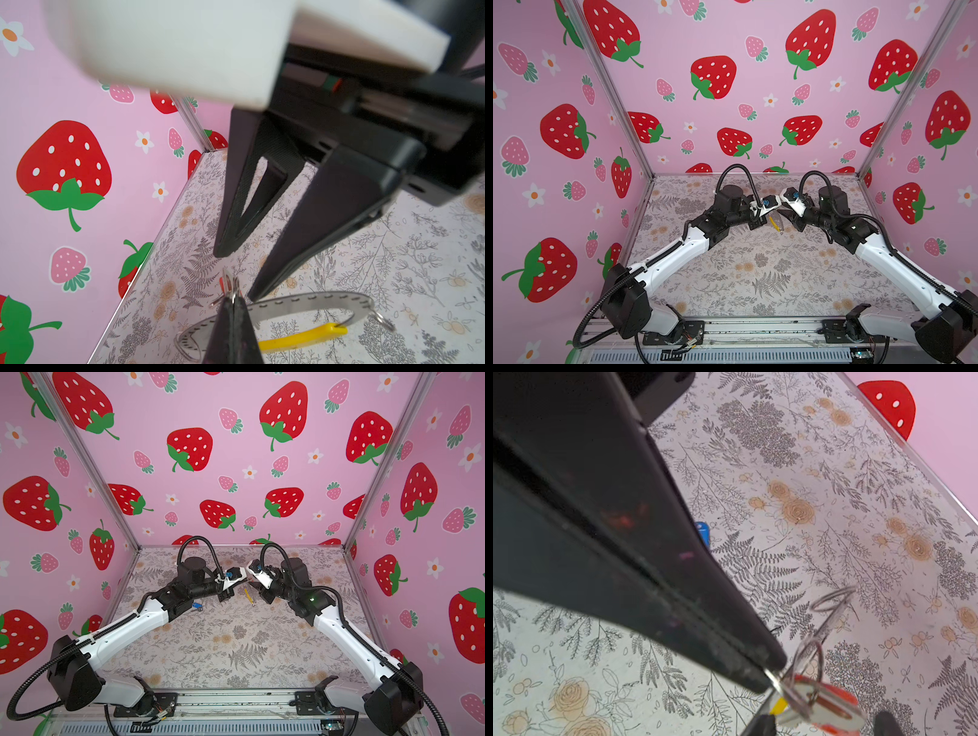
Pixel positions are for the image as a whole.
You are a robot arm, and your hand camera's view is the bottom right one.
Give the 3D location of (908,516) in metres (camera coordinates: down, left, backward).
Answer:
(-0.051, -0.251, -0.495)

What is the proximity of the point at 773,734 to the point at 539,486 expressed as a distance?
0.07 m

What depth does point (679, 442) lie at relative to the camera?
1.792 feet

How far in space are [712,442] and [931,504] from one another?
33.9 cm

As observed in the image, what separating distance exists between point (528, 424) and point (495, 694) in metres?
0.37

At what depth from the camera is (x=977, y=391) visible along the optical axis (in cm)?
45.4

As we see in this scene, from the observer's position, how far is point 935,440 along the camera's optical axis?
547mm

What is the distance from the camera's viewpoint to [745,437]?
56.0 centimetres

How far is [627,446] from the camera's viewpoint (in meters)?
0.07

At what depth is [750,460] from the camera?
21.05 inches

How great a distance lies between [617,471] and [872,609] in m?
0.40

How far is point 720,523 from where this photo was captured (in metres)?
0.48

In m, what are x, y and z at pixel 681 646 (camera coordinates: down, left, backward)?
(0.017, 0.010, -0.081)

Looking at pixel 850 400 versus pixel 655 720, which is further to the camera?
pixel 850 400

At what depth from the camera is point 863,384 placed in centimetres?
65.9

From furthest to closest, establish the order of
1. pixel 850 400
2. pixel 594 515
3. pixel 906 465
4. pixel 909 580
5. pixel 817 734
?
1. pixel 850 400
2. pixel 906 465
3. pixel 909 580
4. pixel 817 734
5. pixel 594 515

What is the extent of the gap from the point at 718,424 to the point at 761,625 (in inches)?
20.60

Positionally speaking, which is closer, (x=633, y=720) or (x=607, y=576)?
(x=607, y=576)

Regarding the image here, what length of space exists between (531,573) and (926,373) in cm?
62.7

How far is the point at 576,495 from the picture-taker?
70 millimetres

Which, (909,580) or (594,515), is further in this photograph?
(909,580)

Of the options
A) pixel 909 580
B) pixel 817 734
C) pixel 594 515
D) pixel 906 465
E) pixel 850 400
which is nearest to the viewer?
pixel 594 515

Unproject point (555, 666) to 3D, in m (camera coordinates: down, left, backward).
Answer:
(0.092, 0.154, -0.388)
